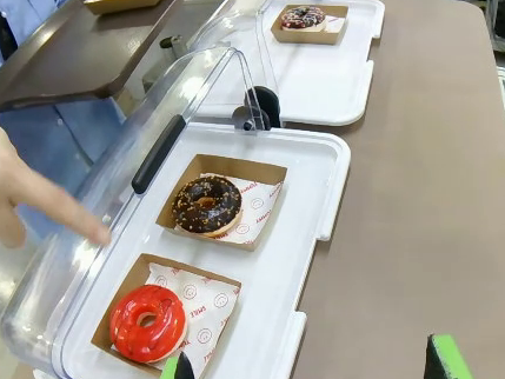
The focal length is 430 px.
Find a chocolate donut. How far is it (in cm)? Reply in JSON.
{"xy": [207, 204], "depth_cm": 55.1}
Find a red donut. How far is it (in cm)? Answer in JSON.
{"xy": [147, 343], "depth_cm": 43.8}
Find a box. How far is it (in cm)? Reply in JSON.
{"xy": [267, 174], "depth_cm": 58.2}
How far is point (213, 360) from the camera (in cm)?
45.0
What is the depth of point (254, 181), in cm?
59.3
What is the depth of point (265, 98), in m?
0.611
